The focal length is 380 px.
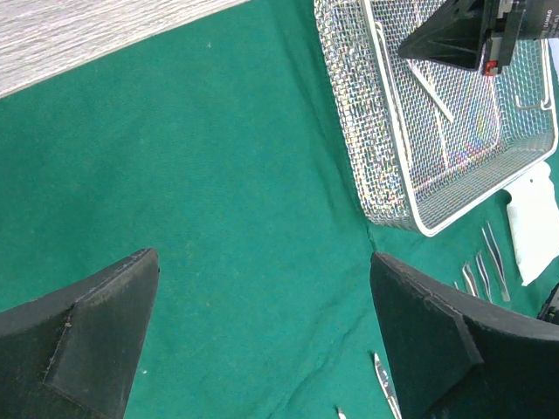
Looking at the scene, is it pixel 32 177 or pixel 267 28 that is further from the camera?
pixel 267 28

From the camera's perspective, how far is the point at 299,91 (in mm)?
338

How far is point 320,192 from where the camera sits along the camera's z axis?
0.353 m

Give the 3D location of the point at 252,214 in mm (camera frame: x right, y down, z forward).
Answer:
(-22, 4, 310)

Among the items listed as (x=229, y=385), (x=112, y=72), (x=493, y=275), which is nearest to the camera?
(x=112, y=72)

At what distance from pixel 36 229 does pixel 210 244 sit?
115 mm

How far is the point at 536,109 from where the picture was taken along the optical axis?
1.722ft

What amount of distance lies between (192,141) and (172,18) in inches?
3.51

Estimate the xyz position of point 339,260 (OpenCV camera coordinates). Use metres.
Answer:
(0.058, 0.050, 0.368)

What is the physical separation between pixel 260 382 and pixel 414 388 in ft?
0.775

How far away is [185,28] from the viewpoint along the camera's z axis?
0.275 metres

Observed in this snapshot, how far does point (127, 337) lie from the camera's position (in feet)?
0.381

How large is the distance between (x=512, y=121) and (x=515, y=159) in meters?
0.068

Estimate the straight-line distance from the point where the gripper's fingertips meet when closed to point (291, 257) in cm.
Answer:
18.6

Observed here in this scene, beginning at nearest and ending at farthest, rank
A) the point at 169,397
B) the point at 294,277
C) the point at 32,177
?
the point at 32,177 → the point at 169,397 → the point at 294,277

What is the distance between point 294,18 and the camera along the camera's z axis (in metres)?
0.335

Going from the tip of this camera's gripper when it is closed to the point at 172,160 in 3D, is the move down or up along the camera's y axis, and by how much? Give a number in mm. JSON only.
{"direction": "up", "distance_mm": 54}

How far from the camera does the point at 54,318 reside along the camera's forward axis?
0.254 ft

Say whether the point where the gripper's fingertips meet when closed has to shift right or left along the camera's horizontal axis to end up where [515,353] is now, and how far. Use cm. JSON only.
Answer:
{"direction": "right", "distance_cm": 4.6}

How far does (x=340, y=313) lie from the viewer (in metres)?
0.369

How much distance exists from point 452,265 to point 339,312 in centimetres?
20.0

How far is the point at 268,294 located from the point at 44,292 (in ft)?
0.543

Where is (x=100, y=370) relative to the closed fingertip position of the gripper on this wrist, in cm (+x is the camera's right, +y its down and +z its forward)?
(-4.0, 2.4, -5.2)

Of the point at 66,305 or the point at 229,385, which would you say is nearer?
the point at 66,305

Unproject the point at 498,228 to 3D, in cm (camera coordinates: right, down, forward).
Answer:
(32.1, 2.8, 55.9)

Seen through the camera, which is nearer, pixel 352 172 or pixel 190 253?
pixel 190 253

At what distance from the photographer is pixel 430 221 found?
14.14 inches
